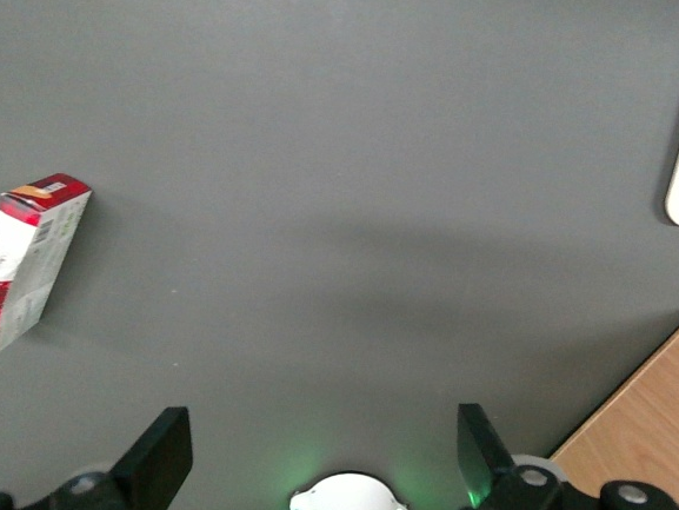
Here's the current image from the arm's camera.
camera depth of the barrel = Not visible
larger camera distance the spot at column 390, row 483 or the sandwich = Not in view
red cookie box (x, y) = column 28, row 263
